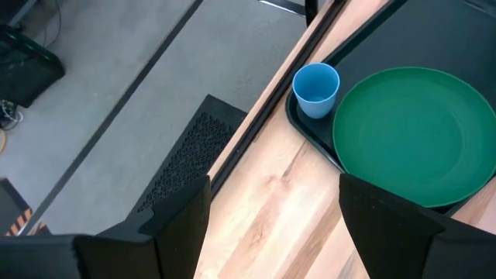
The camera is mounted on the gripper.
Question: Is the blue cup to the gripper's left or to its right?
A: right B: left
Answer: A

Question: distance camera the blue cup
A: 15.2 centimeters B: 47.5 centimeters C: 22.2 centimeters D: 32.5 centimeters
Answer: B

Question: vertical distance from gripper axis to the blue cup (end-effector frame)?
Answer: 0.4 centimeters up

